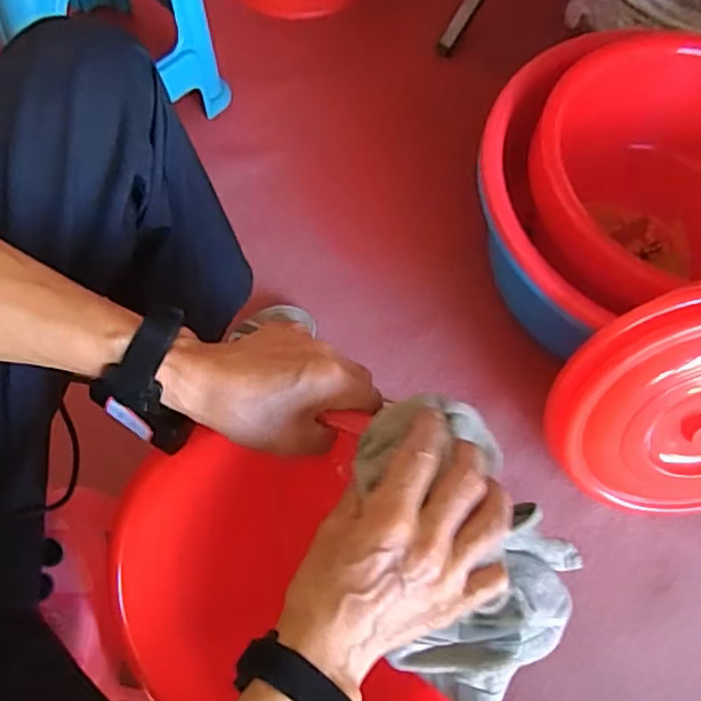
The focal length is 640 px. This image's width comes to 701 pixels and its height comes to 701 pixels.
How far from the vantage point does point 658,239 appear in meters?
1.000

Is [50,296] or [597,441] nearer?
[50,296]

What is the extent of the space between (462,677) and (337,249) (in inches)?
28.44

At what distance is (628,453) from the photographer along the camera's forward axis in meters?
0.773

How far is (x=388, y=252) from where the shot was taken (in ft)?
3.327

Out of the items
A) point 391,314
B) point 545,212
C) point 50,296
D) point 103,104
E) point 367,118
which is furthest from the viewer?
point 367,118

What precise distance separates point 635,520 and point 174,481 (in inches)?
23.71

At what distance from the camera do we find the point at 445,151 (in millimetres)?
1101

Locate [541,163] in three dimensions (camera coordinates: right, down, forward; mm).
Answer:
(244, -232, 898)

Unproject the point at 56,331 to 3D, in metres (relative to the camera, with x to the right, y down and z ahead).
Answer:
(-0.169, -0.009, 0.364)

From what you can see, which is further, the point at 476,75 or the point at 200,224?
the point at 476,75

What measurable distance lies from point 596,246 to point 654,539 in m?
0.378

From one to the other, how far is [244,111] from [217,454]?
727mm

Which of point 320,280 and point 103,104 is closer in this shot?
point 103,104

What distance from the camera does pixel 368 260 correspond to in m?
1.009

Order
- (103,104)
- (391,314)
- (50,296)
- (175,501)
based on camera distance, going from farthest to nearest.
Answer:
1. (391,314)
2. (175,501)
3. (103,104)
4. (50,296)

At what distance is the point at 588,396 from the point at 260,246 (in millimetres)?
530

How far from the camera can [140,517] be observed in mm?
509

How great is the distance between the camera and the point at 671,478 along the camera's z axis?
2.574 ft

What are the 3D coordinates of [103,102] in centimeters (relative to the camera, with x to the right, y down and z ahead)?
(-17.3, -16.8, 46.8)

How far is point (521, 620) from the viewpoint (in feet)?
1.228

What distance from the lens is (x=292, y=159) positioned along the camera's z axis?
1.100 m

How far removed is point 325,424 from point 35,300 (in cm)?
18.9
